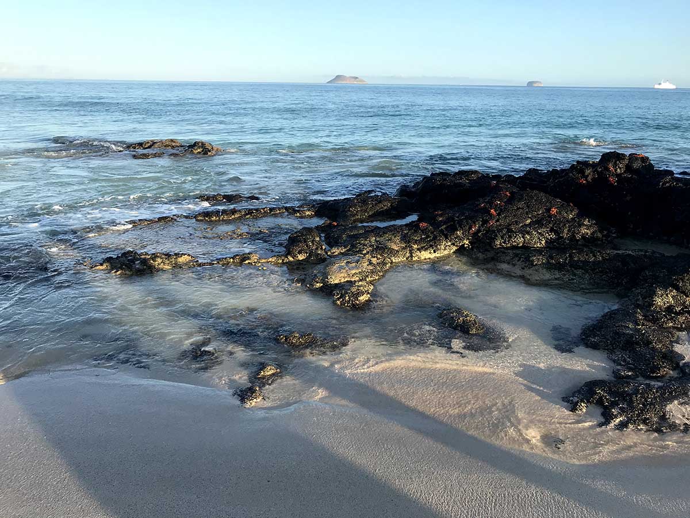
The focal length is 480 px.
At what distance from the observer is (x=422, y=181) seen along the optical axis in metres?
12.8

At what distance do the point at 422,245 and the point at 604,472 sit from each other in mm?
5482

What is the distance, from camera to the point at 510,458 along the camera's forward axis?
419cm

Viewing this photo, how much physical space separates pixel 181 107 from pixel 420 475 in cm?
5298

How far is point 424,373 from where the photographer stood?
17.7ft

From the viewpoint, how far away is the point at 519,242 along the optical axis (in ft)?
29.7

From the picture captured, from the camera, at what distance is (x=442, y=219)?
9.73 m

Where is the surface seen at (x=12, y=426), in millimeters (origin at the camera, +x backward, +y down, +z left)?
(-4543, 1582, 3150)

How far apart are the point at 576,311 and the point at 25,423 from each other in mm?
6843

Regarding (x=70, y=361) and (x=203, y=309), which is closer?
(x=70, y=361)

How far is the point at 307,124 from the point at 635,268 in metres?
30.2

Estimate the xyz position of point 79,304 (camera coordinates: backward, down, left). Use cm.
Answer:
(-702, 66, 389)

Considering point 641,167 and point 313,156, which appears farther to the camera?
point 313,156

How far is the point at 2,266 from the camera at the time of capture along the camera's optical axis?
8453mm

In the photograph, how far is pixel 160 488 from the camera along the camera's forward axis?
3840 mm

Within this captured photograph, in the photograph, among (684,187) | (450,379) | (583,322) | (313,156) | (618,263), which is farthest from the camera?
(313,156)

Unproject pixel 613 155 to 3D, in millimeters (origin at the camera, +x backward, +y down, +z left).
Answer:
(-10594, -2279, -5936)

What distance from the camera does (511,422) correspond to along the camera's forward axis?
4652mm

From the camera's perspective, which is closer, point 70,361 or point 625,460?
point 625,460

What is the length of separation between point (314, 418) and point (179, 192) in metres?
11.7

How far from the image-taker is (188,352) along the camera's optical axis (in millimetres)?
5805

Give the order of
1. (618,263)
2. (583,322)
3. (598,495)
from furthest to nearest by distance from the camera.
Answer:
(618,263), (583,322), (598,495)

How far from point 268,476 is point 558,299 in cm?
521
